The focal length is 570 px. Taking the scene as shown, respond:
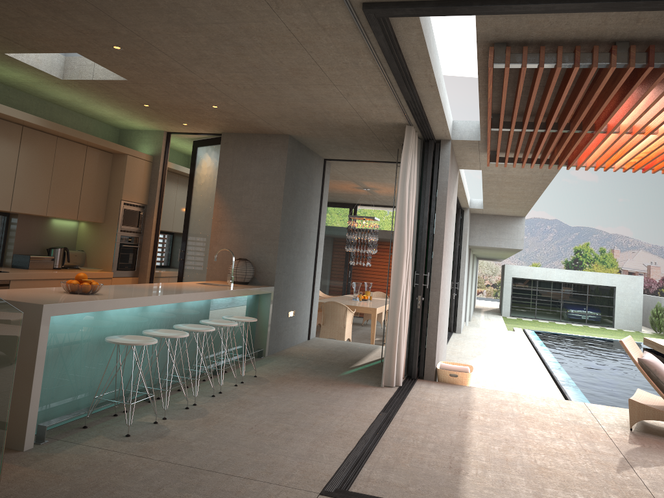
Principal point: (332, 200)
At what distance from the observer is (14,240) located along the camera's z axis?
6719 mm

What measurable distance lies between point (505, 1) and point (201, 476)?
3.32 m

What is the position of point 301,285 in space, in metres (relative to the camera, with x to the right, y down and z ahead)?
(-0.46, 1.29, 8.71)

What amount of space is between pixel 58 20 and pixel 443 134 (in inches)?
171

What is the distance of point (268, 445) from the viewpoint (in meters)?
4.05

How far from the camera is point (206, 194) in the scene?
8395 mm

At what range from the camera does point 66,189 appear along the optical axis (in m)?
6.94

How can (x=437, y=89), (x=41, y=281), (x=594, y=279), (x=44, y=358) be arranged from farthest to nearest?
(x=594, y=279), (x=41, y=281), (x=437, y=89), (x=44, y=358)

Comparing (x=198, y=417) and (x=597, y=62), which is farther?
(x=198, y=417)

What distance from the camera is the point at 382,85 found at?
524cm

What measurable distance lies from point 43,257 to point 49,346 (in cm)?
331

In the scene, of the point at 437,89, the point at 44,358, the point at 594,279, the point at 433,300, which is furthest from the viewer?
the point at 594,279

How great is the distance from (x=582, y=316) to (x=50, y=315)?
30636mm

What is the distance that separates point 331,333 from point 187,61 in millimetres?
6514

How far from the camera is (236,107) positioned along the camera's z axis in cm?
655

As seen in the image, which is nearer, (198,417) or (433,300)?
(198,417)

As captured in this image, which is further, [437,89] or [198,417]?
[437,89]

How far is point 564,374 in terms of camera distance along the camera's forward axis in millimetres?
10065

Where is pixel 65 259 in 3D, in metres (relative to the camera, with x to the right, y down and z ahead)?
(-3.40, 0.75, 7.29)

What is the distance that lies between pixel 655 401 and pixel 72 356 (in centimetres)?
542

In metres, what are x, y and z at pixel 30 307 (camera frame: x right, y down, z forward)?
(-1.92, 0.68, 3.65)

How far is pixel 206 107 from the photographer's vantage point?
262 inches

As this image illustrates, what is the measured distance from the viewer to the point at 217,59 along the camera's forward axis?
16.1ft
